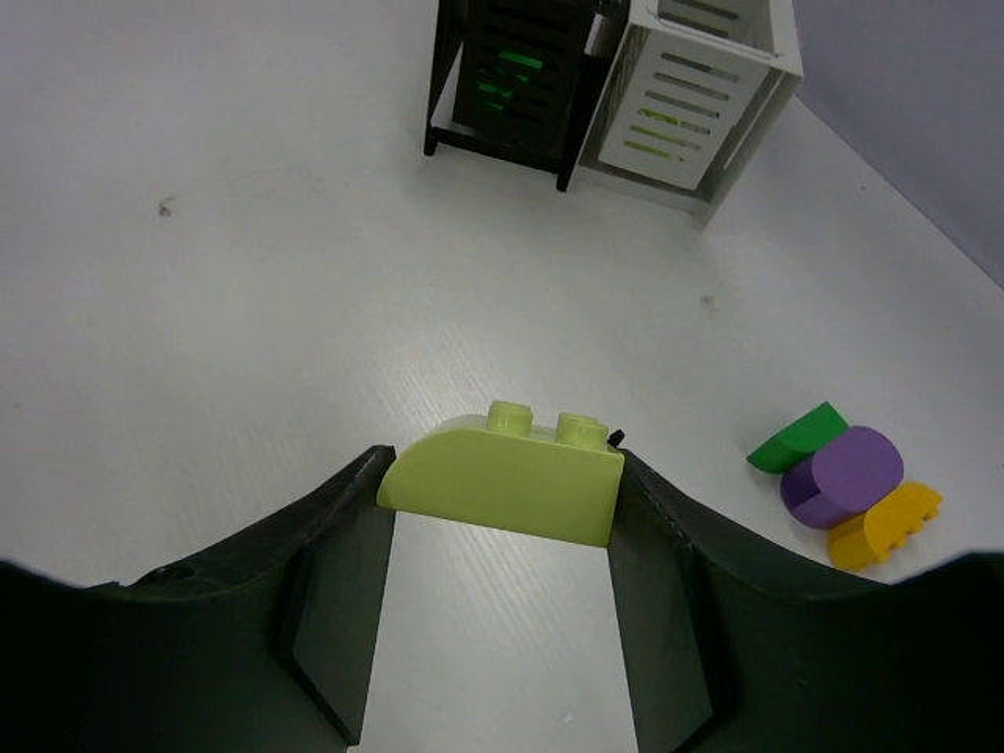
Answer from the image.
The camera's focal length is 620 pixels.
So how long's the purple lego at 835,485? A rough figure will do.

around 7 cm

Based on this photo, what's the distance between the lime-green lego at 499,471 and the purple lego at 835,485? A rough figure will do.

The distance is about 27 cm.

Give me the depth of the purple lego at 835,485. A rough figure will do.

Around 32 cm.

